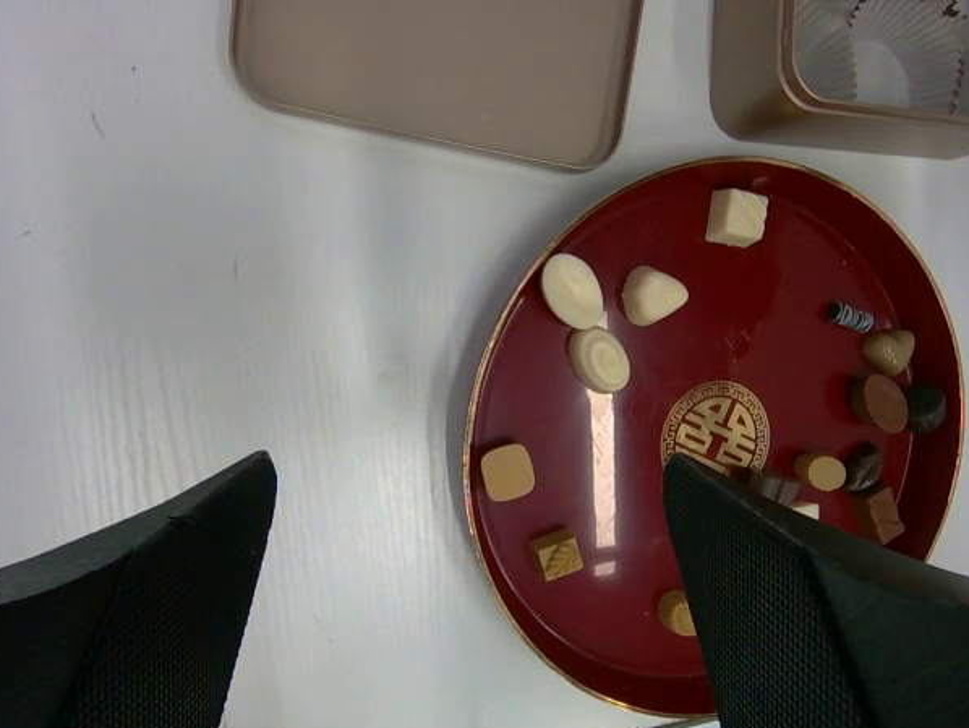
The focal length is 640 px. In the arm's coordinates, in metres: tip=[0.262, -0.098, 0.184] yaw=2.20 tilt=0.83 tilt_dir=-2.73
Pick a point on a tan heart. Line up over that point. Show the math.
Tan heart: pixel (887, 349)
Where the gripper would land: (392, 406)
Gap right in the image ~ 0.285 m
Gap up in the image ~ 0.028 m
Image right, in the arm's axes = (cos(yaw), sin(yaw)) = (cos(2.20), sin(2.20)) = (-0.589, 0.808)
Image up, in the arm's axes = (-sin(yaw), cos(yaw)) = (-0.808, -0.589)
Move = gap right * image right + gap up * image up = 0.285 * (-0.589, 0.808) + 0.028 * (-0.808, -0.589) = (-0.190, 0.214) m
Goal = tip + move = (0.262, -0.098) + (-0.190, 0.214) = (0.072, 0.116) m
Length of the move = sqrt((-0.190)**2 + 0.214**2) = 0.286 m
Lined up before moving (within 0.02 m)? 0.286 >= 0.02, so no
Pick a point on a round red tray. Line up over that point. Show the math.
Round red tray: pixel (752, 344)
Where the gripper would land: (392, 406)
Gap right in the image ~ 0.201 m
Gap up in the image ~ 0.031 m
Image right, in the arm's axes = (cos(yaw), sin(yaw)) = (cos(2.20), sin(2.20)) = (-0.589, 0.808)
Image up, in the arm's axes = (-sin(yaw), cos(yaw)) = (-0.808, -0.589)
Move = gap right * image right + gap up * image up = 0.201 * (-0.589, 0.808) + 0.031 * (-0.808, -0.589) = (-0.143, 0.144) m
Goal = tip + move = (0.262, -0.098) + (-0.143, 0.144) = (0.119, 0.046) m
Length of the move = sqrt((-0.143)**2 + 0.144**2) = 0.203 m
Lined up before moving (within 0.02 m)? 0.203 >= 0.02, so no
